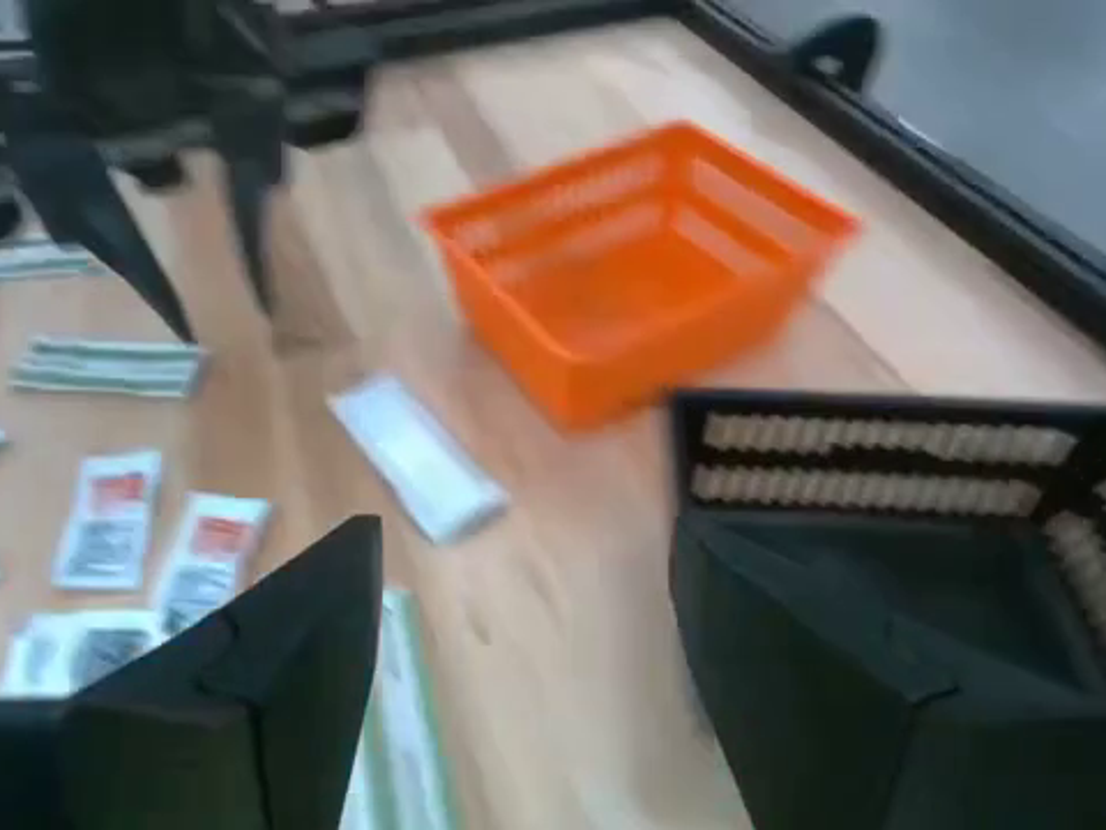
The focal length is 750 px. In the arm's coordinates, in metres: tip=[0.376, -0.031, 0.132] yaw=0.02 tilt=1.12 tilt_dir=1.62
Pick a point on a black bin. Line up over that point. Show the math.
Black bin: pixel (938, 519)
Where the gripper would land: below the picture
Error right in the picture ≈ 0.160 m
Error up in the picture ≈ 0.103 m
Picture right, in the arm's axes = (cos(yaw), sin(yaw)) = (cos(0.02), sin(0.02)) = (1.000, 0.020)
Picture up, in the arm's axes = (-sin(yaw), cos(yaw)) = (-0.020, 1.000)
Move = error right · picture right + error up · picture up = 0.160 · (1.000, 0.020) + 0.103 · (-0.020, 1.000) = (0.158, 0.106) m
New position = tip + move = (0.376, -0.031) + (0.158, 0.106) = (0.534, 0.075) m
Length of the move = √(0.158² + 0.106²) = 0.190 m
Lined up before moving (within 0.02 m)? 0.190 ≥ 0.02, so no
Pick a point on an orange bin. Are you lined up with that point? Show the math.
Orange bin: pixel (644, 263)
Where the gripper would land: below the picture
Error right in the picture ≈ 0.075 m
Error up in the picture ≈ 0.261 m
Picture right, in the arm's axes = (cos(yaw), sin(yaw)) = (cos(0.02), sin(0.02)) = (1.000, 0.020)
Picture up, in the arm's axes = (-sin(yaw), cos(yaw)) = (-0.020, 1.000)
Move = error right · picture right + error up · picture up = 0.075 · (1.000, 0.020) + 0.261 · (-0.020, 1.000) = (0.070, 0.263) m
New position = tip + move = (0.376, -0.031) + (0.070, 0.263) = (0.446, 0.232) m
Length of the move = √(0.070² + 0.263²) = 0.272 m
Lined up (within 0.02 m)? 0.272 ≥ 0.02, so no
